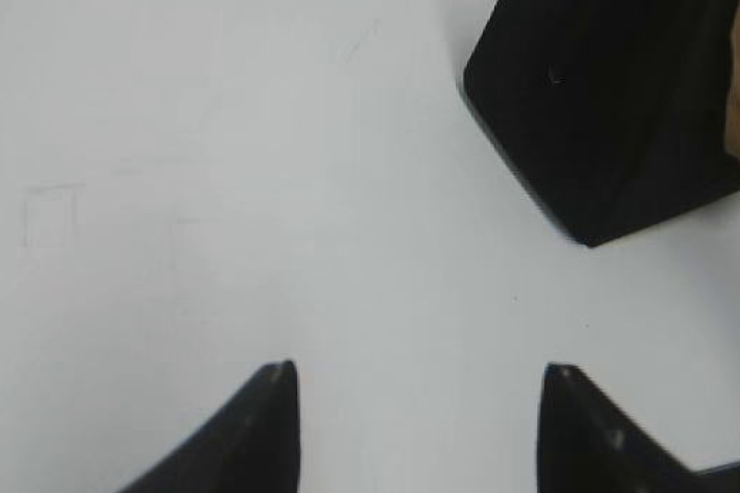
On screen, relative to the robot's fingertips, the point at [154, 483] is lower.
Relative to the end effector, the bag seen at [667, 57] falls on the right.
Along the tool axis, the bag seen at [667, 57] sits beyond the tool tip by 198mm.
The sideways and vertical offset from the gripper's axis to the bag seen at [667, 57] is 104mm right and 36mm up.
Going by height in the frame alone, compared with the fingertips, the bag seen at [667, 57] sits higher.
